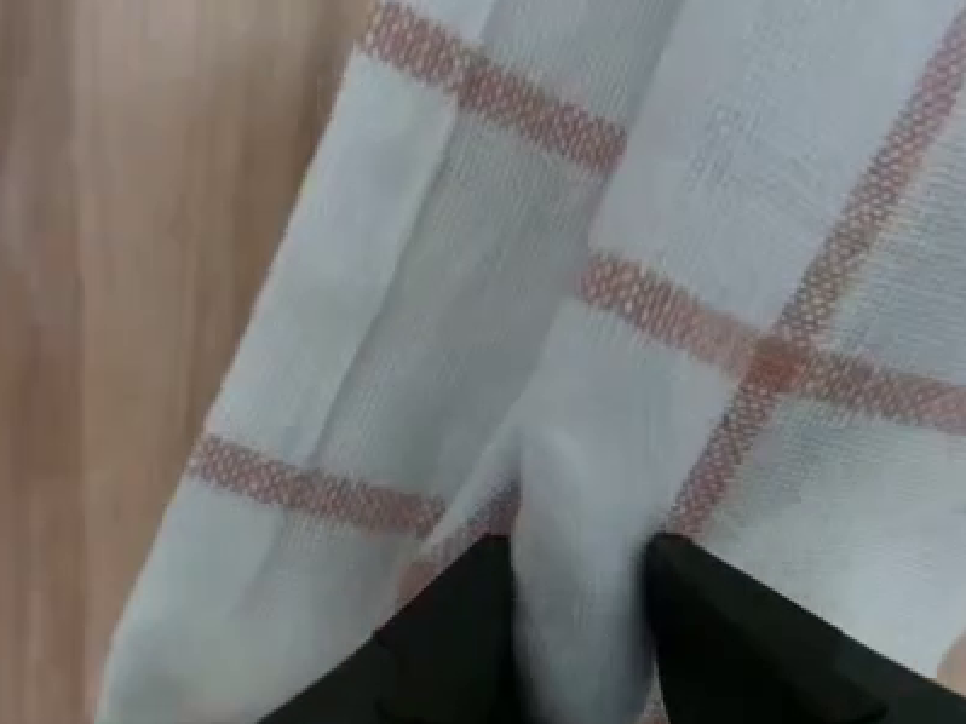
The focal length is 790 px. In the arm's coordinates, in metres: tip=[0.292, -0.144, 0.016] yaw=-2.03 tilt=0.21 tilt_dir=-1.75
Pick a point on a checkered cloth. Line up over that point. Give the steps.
Checkered cloth: pixel (749, 265)
Going straight down, the gripper lands at: (590, 581)
Gap right in the image: about 0.023 m
Gap up in the image: about 0.043 m
Image right, in the arm's axes = (cos(yaw), sin(yaw)) = (cos(-2.03), sin(-2.03)) = (-0.443, -0.896)
Image up, in the arm's axes = (-sin(yaw), cos(yaw)) = (0.896, -0.443)
Move = gap right * image right + gap up * image up = 0.023 * (-0.443, -0.896) + 0.043 * (0.896, -0.443) = (0.028, -0.040) m
Goal = tip + move = (0.292, -0.144) + (0.028, -0.040) = (0.320, -0.184) m
Length of the move = sqrt(0.028^2 + (-0.040)^2) = 0.049 m
Already lined up (within 0.02 m)? 0.049 >= 0.02, so no
